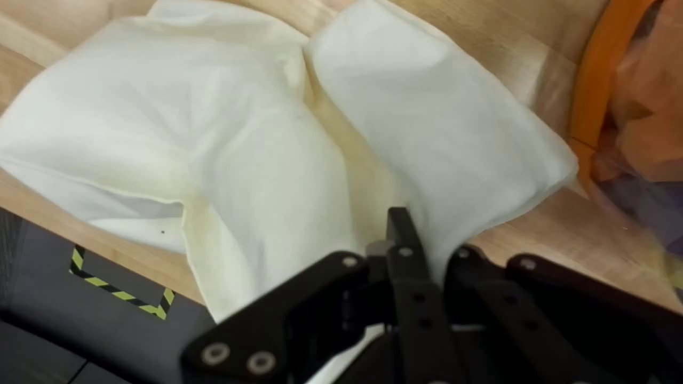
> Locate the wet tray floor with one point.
I can't see the wet tray floor here.
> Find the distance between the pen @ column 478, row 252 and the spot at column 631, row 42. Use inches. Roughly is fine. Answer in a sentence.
I can't find the pen in this picture.
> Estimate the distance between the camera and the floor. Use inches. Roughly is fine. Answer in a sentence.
The z-distance from the camera to the floor is 77 inches.
